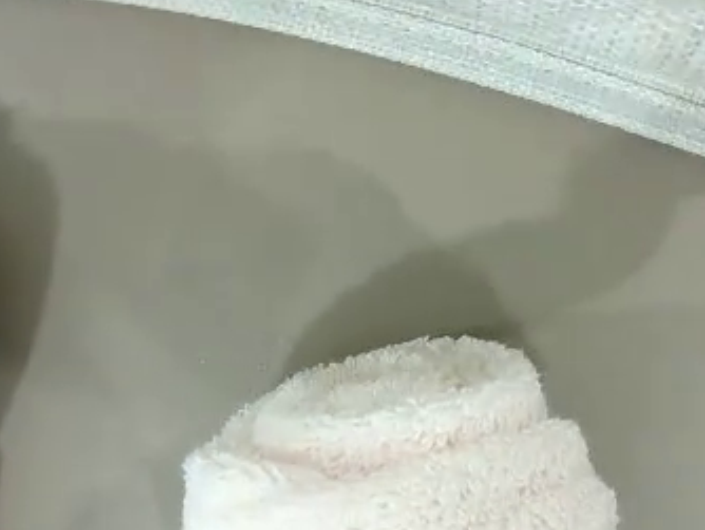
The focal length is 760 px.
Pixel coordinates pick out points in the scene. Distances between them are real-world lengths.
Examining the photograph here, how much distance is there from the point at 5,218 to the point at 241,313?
6.2cm

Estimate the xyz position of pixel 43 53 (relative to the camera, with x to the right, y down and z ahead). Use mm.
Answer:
(-71, -49, 162)

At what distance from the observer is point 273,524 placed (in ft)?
0.320

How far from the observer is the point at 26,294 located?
0.169 m

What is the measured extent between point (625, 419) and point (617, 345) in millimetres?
17

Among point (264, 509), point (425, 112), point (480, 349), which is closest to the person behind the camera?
point (264, 509)

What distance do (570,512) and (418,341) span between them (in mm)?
49

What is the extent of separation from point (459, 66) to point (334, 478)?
0.273 ft

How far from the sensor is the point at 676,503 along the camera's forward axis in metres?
0.155

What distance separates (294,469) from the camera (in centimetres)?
10.4

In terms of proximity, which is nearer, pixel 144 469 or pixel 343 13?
pixel 343 13

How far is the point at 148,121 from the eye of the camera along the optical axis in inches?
6.30

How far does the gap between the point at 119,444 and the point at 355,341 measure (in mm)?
62

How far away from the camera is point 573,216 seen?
0.493 feet

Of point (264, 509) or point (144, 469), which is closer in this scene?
point (264, 509)

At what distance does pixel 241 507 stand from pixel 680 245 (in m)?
0.102

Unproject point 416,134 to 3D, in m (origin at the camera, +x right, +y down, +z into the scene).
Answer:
(0.013, -0.026, 0.153)

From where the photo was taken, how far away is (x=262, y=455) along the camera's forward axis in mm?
109

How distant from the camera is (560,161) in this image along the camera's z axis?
0.490ft

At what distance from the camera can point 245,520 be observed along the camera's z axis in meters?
0.100

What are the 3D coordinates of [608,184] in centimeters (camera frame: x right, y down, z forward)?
(5.1, -1.7, 14.8)

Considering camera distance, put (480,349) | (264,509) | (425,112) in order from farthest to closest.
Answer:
(425,112), (480,349), (264,509)

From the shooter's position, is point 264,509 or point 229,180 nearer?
point 264,509
